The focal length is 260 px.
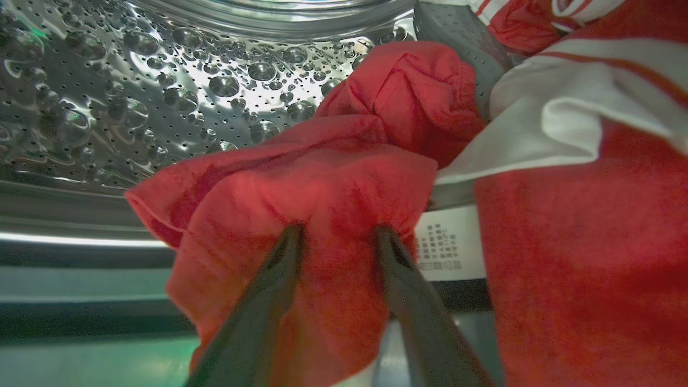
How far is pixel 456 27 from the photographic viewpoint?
187mm

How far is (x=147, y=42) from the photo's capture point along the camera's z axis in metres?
0.222

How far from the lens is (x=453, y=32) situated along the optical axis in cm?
18.5
